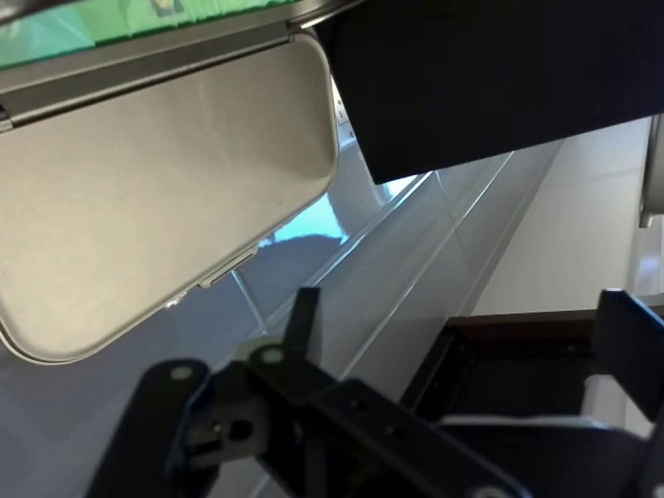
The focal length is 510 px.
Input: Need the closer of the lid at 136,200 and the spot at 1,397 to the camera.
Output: The lid at 136,200, by the look of it.
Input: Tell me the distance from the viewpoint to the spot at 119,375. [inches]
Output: That's 14 in.
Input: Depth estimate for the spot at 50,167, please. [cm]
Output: Maybe 21 cm.
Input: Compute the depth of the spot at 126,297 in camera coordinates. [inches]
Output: Somewhere near 10 in.
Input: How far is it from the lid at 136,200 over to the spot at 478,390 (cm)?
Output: roughly 49 cm
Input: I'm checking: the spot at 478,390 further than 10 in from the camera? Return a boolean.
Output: True
